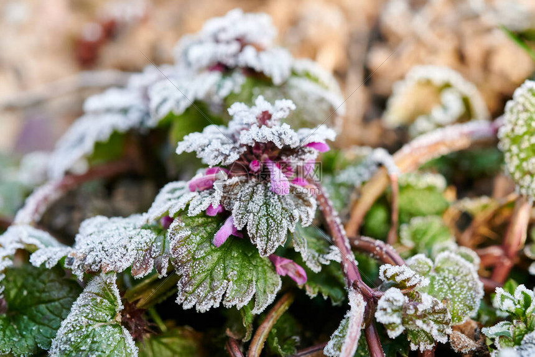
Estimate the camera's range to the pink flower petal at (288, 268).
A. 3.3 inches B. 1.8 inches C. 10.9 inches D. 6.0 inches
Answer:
A
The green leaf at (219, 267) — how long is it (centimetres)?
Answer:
1.8 centimetres
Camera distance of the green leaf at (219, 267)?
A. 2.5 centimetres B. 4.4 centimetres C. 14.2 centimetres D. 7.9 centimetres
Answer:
D
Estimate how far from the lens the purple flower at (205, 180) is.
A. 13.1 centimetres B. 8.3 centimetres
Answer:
B
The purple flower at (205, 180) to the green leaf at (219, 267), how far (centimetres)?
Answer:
1.3 centimetres
